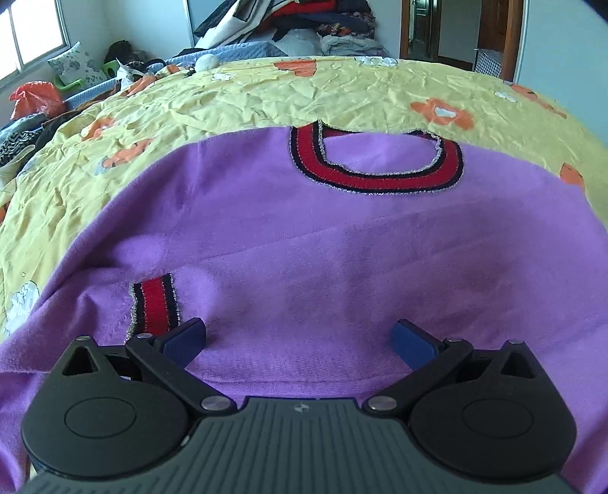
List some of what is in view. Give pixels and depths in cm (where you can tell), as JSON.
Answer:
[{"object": "wooden door", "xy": [494, 34]}, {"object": "collar", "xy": [376, 159], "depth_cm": 23.8}, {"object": "window", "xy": [30, 34]}, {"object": "orange bag", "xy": [35, 101]}]

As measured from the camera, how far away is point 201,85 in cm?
46.8

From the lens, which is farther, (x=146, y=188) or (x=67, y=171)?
(x=67, y=171)

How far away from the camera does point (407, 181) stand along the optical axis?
220mm

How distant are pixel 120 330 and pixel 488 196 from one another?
0.982 feet

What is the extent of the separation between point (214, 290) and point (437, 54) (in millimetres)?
4181

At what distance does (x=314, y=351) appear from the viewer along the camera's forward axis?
141mm

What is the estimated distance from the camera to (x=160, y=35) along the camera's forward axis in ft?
5.772

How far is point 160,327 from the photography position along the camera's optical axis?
15.4 cm

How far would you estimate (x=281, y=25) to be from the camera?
137.5 cm

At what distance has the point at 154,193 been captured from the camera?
19.6 cm

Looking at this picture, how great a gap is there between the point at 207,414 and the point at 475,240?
194 millimetres

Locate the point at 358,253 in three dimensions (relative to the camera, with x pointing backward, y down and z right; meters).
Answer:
(-0.177, -0.001, 0.037)

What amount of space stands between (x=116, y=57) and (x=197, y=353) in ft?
9.509

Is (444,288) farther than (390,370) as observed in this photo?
Yes

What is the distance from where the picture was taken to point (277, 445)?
47 millimetres

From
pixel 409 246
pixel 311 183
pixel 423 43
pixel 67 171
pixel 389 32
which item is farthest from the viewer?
pixel 423 43

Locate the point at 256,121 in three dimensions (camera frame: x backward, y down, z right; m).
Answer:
(-0.316, -0.162, -0.054)
